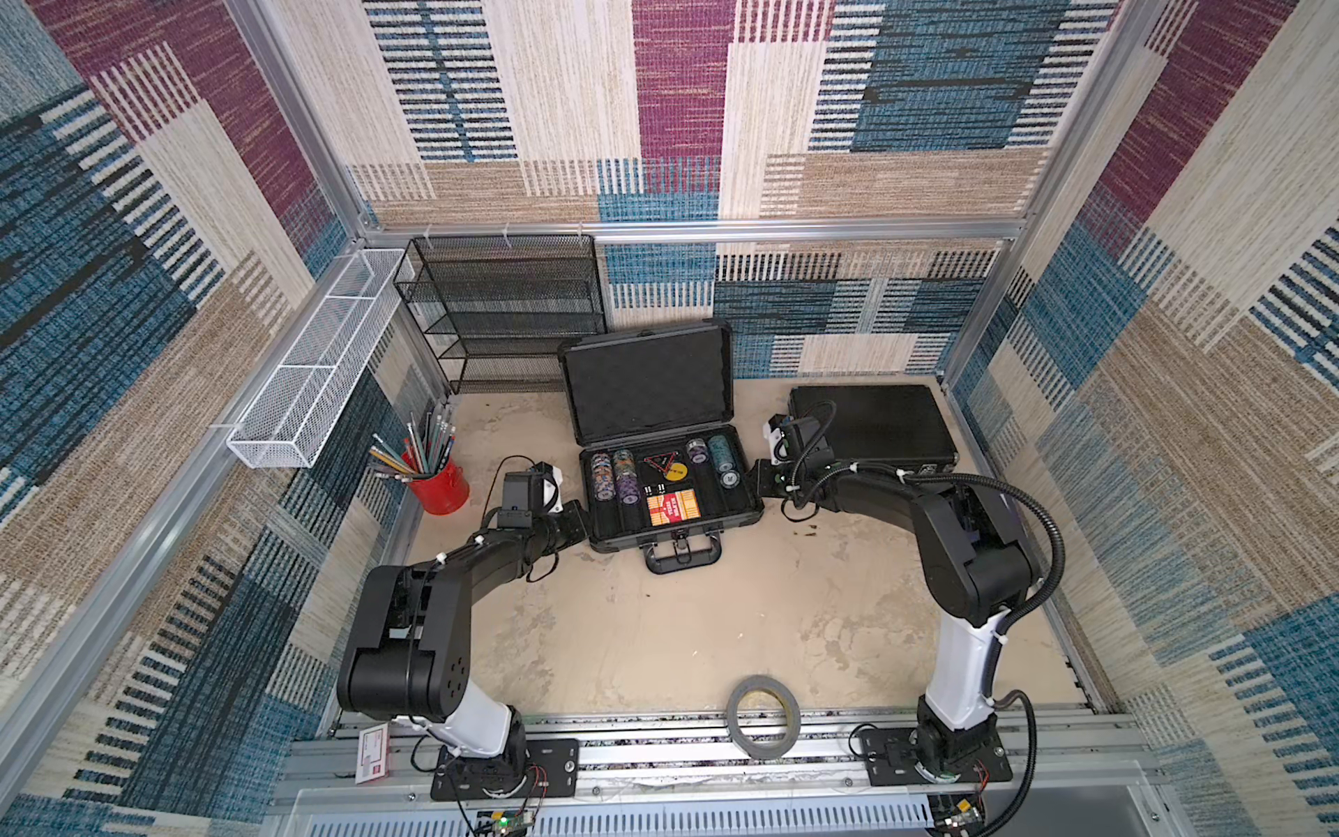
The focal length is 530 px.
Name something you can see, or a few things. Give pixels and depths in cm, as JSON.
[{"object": "bundle of coloured pencils", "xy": [426, 449], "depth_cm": 98.1}, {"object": "white wire mesh basket", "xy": [289, 423], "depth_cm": 71.4}, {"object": "red pencil cup", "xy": [450, 486], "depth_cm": 96.6}, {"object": "grey tape roll", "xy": [754, 748], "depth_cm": 74.1}, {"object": "black wire mesh shelf", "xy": [465, 286], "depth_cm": 106.2}]
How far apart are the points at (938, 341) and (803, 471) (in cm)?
62.8
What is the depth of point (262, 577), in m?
0.729
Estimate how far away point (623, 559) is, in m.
0.951
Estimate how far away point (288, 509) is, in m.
0.778
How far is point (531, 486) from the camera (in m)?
0.771
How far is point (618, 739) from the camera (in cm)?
78.1
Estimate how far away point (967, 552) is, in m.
0.534
